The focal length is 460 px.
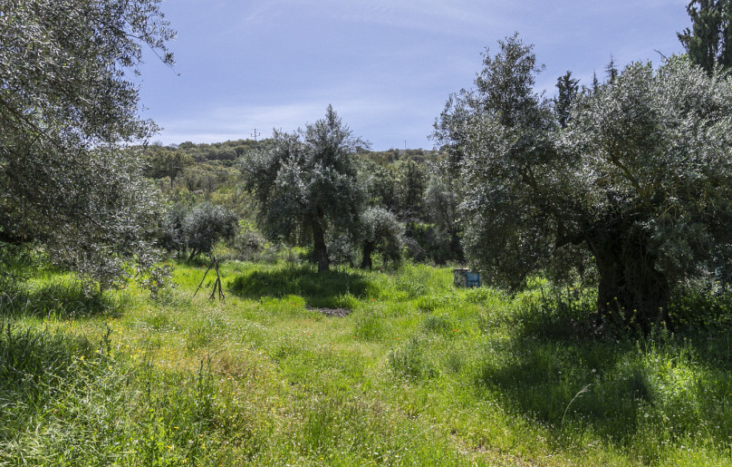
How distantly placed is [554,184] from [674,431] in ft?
15.2

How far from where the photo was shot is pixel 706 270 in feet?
27.5

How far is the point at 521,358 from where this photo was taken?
7941 millimetres

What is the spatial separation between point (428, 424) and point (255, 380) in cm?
250

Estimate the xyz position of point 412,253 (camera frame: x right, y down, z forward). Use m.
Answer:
(3.24, 1.40, 31.20)

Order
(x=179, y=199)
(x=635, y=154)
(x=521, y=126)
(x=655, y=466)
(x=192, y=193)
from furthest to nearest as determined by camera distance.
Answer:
(x=192, y=193) > (x=179, y=199) > (x=521, y=126) > (x=635, y=154) > (x=655, y=466)

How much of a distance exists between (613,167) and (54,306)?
1088 cm

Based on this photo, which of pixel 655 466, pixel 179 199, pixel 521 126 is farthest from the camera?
pixel 179 199

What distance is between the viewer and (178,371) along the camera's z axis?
589 centimetres

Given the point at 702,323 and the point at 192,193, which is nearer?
the point at 702,323

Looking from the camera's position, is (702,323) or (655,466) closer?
(655,466)

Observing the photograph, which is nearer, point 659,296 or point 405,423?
point 405,423

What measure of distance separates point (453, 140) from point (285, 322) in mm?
6844

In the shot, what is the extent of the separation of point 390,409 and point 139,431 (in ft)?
10.8

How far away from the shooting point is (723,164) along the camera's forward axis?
6.87 metres

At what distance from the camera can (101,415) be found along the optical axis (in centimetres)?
405

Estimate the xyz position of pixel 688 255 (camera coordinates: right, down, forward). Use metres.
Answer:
(5.15, 0.35, 7.04)

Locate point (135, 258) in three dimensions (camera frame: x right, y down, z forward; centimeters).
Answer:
(-383, 45, 801)

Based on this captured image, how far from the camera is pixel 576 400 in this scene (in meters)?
6.28

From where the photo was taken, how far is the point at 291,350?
9.15m

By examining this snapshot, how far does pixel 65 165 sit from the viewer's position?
6.31 meters

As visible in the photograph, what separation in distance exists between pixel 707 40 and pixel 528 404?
2849 centimetres

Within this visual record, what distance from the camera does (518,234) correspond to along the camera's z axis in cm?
953
